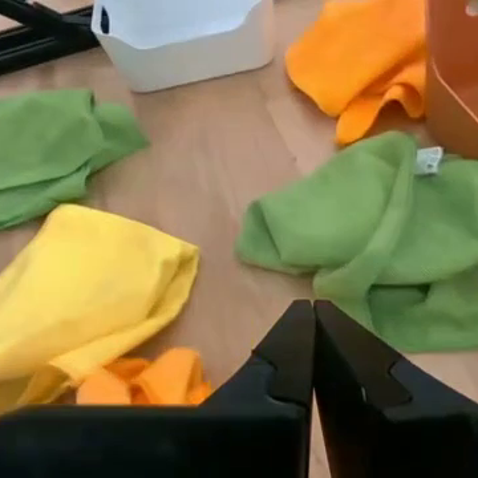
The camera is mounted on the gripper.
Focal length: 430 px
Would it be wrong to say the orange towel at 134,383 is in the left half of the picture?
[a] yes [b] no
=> [b]
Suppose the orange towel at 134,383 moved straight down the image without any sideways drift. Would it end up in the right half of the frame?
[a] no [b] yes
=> [a]
